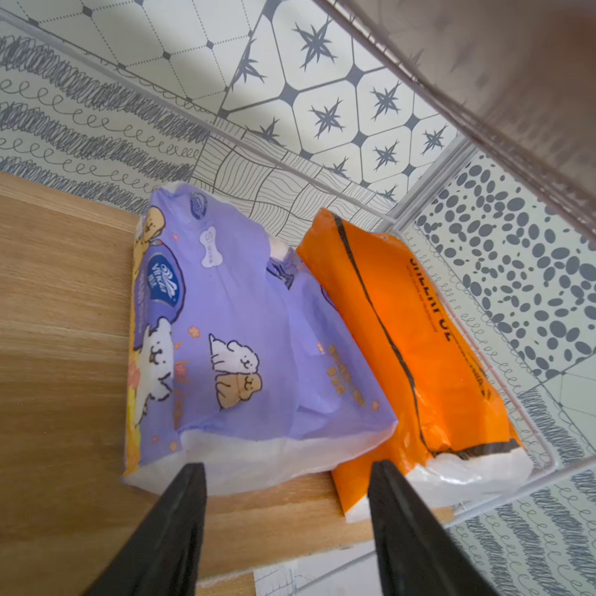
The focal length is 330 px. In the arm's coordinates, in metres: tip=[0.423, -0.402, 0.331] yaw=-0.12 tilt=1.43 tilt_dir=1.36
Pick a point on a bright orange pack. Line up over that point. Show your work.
Bright orange pack: pixel (454, 448)
Going straight down, the gripper lands at: (205, 550)
Gap right in the picture ≈ 0.075 m
Gap up in the picture ≈ 0.027 m
Picture right, in the arm's axes = (cos(yaw), sin(yaw)) = (cos(-0.12), sin(-0.12)) = (0.993, -0.120)
Picture up, in the arm's axes = (-sin(yaw), cos(yaw)) = (0.120, 0.993)
Move = gap right * picture right + gap up * picture up = 0.075 * (0.993, -0.120) + 0.027 * (0.120, 0.993) = (0.078, 0.018) m
New position = tip + move = (0.423, -0.402) + (0.078, 0.018) = (0.501, -0.384) m
Length of the move = sqrt(0.078^2 + 0.018^2) = 0.080 m
Lined up before the move (within 0.02 m)? 0.080 >= 0.02, so no
